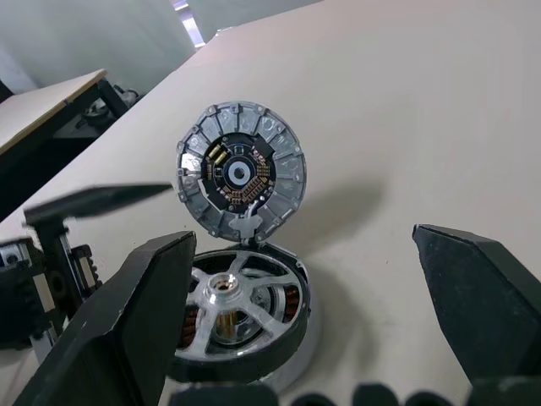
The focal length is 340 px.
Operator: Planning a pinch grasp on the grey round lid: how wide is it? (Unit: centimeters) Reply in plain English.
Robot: About 8.5cm.
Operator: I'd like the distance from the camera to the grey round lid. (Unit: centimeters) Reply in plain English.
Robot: 21.9cm.
